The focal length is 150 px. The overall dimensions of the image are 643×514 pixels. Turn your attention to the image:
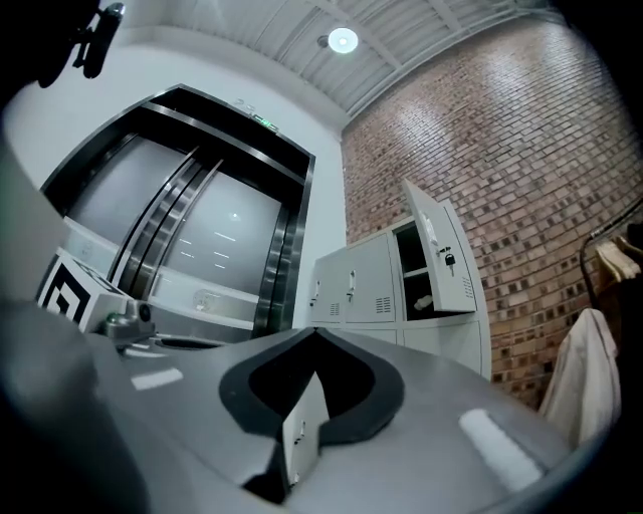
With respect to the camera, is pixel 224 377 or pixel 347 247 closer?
pixel 224 377

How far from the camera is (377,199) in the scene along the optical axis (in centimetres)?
141.1

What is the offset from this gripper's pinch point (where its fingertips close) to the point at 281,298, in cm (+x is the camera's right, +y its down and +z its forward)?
(-24.9, 23.5, 84.4)

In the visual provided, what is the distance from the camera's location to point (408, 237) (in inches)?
27.35

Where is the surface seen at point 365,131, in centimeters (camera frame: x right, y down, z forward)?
(74.7, -209.5, 209.7)

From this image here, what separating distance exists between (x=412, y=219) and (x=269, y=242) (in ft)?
3.396

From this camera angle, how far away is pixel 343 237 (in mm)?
1531

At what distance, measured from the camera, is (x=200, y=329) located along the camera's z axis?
713 millimetres

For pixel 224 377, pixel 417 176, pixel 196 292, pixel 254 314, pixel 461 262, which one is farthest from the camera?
pixel 417 176

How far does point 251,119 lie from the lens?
1227 millimetres

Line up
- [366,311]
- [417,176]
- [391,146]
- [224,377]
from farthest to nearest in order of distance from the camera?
1. [391,146]
2. [417,176]
3. [366,311]
4. [224,377]

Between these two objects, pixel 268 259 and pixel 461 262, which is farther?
pixel 268 259

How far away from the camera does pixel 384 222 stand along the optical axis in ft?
4.112

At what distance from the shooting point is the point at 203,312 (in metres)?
0.760

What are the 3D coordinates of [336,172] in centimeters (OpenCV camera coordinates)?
(21.6, -118.7, 202.0)

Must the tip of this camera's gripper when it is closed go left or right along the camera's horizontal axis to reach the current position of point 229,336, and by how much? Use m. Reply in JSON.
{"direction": "left", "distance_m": 0.570}

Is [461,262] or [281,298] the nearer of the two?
[461,262]

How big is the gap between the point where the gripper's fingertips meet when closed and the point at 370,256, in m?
0.695

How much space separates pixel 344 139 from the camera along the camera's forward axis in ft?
8.702

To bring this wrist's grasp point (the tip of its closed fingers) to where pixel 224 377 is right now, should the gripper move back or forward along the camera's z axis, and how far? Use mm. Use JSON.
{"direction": "back", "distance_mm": 61}

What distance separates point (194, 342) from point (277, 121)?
8.311 feet

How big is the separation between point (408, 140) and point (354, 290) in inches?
68.08

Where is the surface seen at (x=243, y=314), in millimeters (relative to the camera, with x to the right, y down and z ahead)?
(-516, 403, 910)

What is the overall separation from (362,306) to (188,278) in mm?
1029

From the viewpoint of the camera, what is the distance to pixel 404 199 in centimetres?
115.6

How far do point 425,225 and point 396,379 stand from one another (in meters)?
0.416

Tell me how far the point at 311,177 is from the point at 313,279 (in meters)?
1.117
